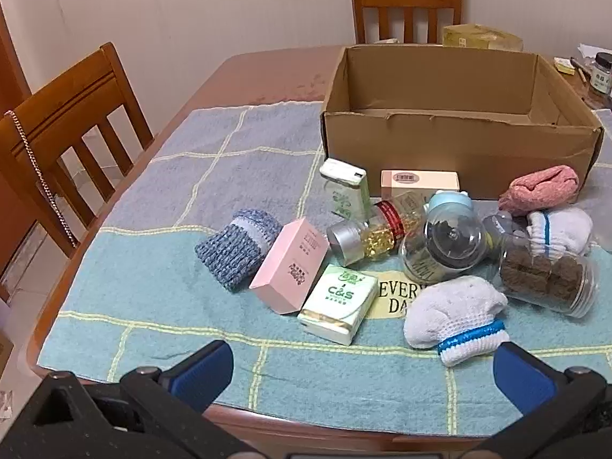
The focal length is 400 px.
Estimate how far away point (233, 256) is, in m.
0.345
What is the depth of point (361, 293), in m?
0.329
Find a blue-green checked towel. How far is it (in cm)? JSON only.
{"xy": [165, 319], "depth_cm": 33.8}
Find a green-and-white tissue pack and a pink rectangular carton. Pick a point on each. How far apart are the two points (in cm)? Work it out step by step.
Green-and-white tissue pack: pixel (338, 303), depth ≈ 32.2 cm
Pink rectangular carton: pixel (291, 268), depth ≈ 33.0 cm
Offset across the image ≈ 4.8 cm
Depth offset = 33.0 - 32.2 = 0.8 cm
Distance = sqrt(offset across the image^2 + depth offset^2) = sqrt(4.8^2 + 0.8^2) = 4.9 cm
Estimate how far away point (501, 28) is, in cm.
122.5
